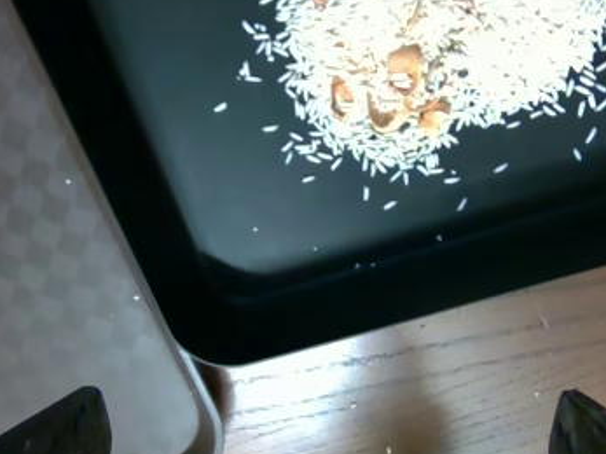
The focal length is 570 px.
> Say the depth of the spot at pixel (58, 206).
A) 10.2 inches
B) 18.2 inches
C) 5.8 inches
A
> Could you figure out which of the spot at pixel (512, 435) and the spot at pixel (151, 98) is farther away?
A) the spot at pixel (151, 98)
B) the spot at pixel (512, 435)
B
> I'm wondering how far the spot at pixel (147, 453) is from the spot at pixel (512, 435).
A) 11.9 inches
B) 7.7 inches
B
